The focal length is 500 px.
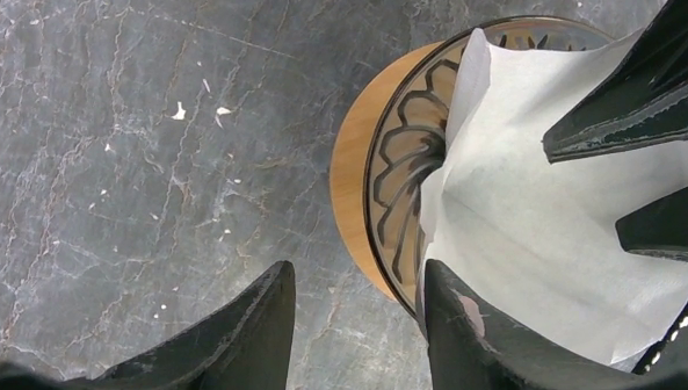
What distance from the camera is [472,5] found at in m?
0.313

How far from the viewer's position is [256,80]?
0.997 feet

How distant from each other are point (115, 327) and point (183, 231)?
0.073m

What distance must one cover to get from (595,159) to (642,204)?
0.072 feet

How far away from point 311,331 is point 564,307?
18.6 cm

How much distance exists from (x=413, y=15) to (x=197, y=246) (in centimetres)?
19.4

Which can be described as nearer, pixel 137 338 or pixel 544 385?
pixel 544 385

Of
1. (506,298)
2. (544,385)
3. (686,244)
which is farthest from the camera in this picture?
(506,298)

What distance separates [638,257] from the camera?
16.2cm

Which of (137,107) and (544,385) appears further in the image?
(137,107)

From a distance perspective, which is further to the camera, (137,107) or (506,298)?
(137,107)

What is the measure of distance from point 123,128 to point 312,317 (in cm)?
16.1

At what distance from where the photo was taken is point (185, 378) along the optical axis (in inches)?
2.67

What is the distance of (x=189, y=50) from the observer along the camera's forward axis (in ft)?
0.980

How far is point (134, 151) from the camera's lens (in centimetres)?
30.0

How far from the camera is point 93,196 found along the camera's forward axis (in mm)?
300

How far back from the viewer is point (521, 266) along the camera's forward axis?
0.567 feet

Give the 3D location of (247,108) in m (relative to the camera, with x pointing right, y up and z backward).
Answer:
(-0.058, 0.052, -0.305)

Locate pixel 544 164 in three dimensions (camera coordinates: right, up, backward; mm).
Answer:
(71, 11, -175)

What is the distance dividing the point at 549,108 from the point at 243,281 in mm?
215

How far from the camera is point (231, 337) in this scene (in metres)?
0.089

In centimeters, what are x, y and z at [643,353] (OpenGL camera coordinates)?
(21.3, -11.3, -34.3)

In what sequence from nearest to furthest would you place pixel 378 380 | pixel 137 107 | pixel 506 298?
pixel 506 298 < pixel 137 107 < pixel 378 380
